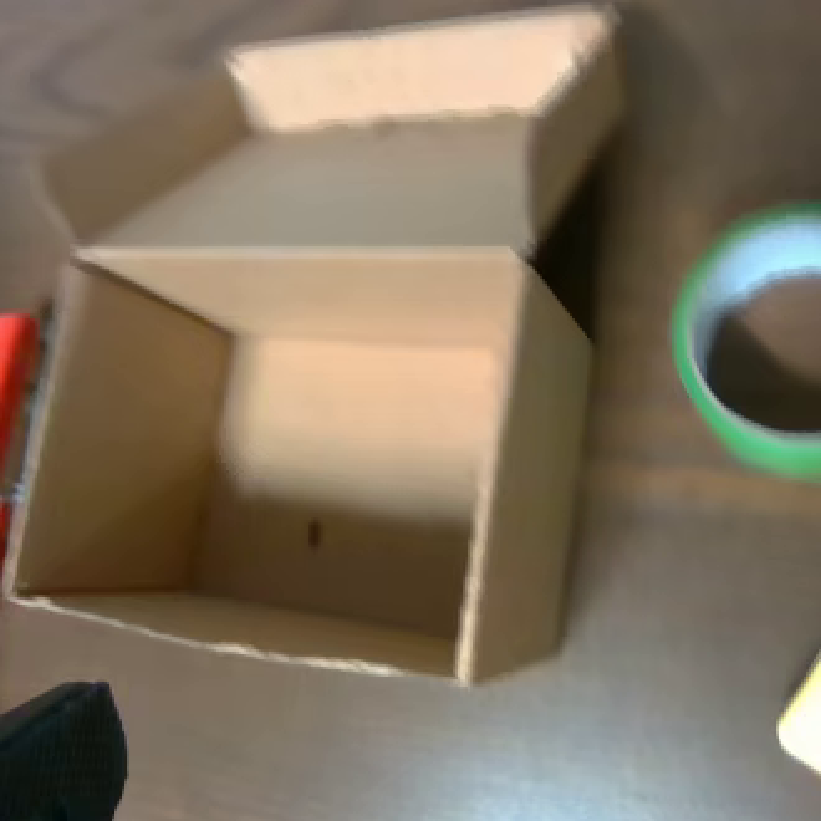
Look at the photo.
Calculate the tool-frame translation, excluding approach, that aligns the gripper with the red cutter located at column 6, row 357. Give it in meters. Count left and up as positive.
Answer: 0.26, -0.06
